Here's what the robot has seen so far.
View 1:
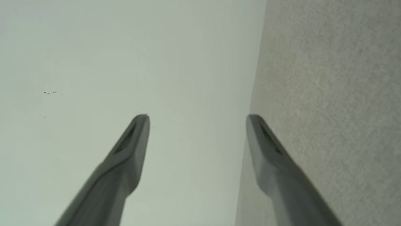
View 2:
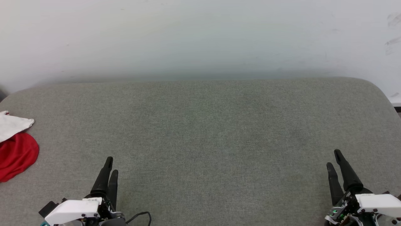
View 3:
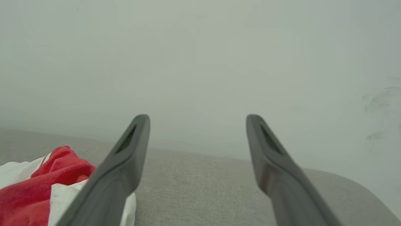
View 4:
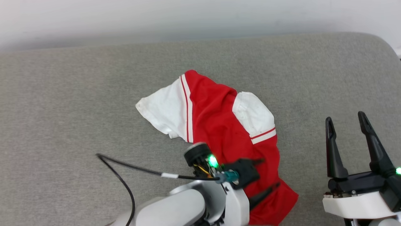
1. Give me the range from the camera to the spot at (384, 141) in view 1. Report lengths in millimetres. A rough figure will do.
151
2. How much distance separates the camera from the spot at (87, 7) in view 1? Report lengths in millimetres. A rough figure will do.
525
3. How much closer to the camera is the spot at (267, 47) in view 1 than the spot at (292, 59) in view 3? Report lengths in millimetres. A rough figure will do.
206
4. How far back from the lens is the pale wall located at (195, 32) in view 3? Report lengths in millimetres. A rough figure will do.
555
